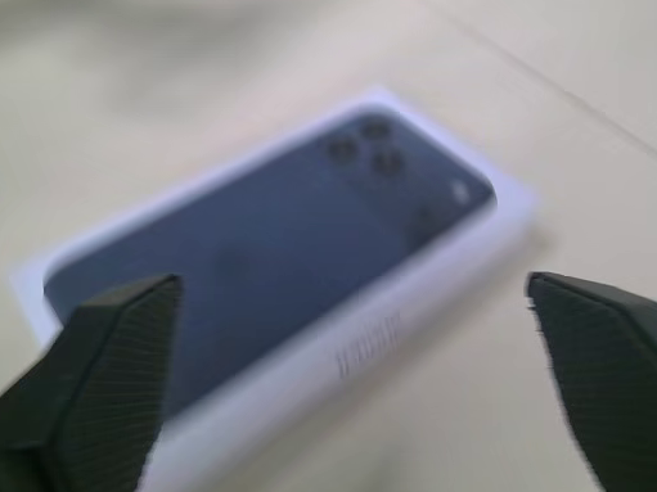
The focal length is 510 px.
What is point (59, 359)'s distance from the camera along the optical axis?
0.063 meters

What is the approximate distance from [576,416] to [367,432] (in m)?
0.083

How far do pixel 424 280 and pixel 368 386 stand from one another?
0.142 ft

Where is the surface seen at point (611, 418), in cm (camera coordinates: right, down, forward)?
(4.2, 2.6, 7.6)

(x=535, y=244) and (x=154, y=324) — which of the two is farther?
(x=535, y=244)

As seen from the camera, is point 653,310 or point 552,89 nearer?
point 653,310

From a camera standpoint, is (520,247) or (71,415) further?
(520,247)

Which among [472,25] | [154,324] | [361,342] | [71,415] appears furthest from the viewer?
[472,25]

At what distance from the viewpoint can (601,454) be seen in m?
0.078

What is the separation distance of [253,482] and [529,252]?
0.133 meters

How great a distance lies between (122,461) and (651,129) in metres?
0.285

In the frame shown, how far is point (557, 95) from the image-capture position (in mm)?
277

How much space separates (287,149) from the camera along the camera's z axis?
212 mm

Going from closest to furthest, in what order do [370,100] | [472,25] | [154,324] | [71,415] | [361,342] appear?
[71,415], [154,324], [361,342], [370,100], [472,25]

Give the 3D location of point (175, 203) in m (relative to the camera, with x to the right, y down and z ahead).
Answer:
(-0.059, -0.016, 0.194)

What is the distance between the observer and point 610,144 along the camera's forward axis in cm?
25.2

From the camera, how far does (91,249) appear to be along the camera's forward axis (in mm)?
179

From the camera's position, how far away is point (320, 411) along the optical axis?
0.527 feet

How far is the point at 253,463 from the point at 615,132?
233 millimetres

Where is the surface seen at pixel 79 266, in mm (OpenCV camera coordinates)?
(-88, 7, 175)

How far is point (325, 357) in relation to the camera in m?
0.165

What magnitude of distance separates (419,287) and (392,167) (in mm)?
53

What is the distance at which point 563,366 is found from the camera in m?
0.090
